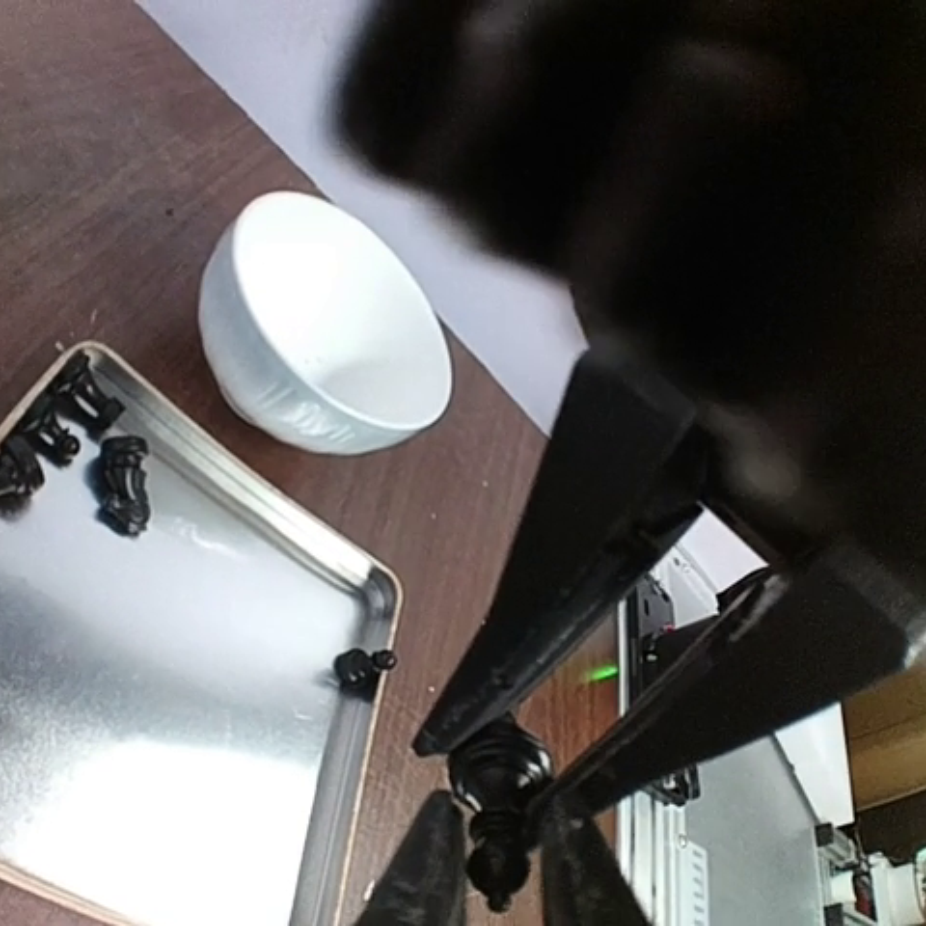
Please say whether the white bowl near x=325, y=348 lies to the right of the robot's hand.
no
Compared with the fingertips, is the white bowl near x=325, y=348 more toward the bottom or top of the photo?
top
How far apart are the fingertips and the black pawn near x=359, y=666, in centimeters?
~16.3 centimeters
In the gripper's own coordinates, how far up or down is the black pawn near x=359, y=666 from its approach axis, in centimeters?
8.1 centimeters down
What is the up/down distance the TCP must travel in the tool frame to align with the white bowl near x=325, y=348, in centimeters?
2.1 centimeters up
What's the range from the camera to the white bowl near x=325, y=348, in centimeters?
~30.3 centimeters
